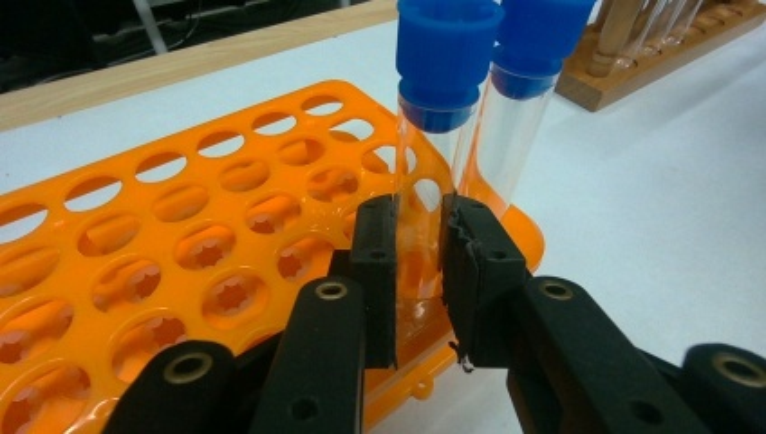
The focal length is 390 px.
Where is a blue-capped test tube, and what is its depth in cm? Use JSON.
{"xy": [544, 22], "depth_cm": 6.4}
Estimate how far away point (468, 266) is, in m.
0.07
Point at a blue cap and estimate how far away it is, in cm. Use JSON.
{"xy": [448, 28], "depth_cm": 4.9}
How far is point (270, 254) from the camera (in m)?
0.12
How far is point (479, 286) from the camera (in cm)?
7.3
